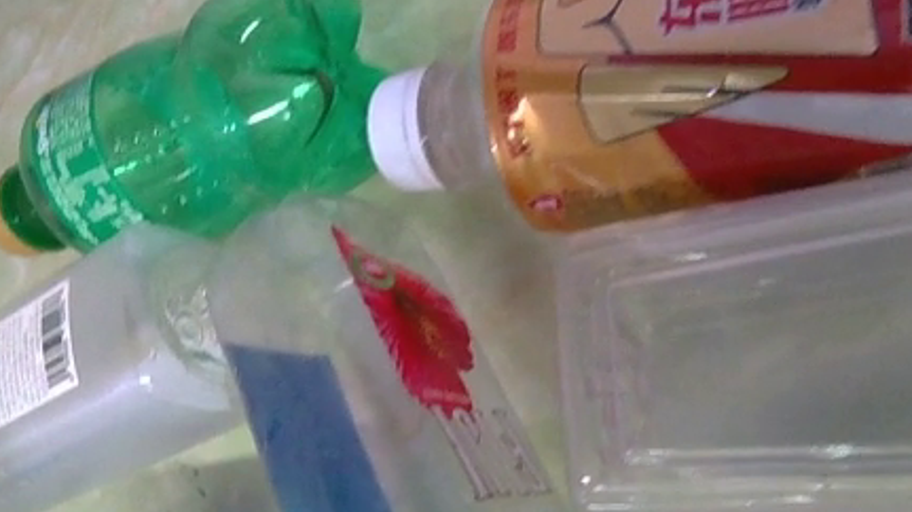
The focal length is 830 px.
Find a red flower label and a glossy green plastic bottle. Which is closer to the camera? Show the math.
Red flower label: at (420, 324), depth ≈ 19.3 cm
Glossy green plastic bottle: at (212, 119), depth ≈ 21.9 cm
Compare the depths: 19.3 < 21.9
Answer: red flower label
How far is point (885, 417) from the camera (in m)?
0.175
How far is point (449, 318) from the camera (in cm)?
20.9
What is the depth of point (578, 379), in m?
0.144
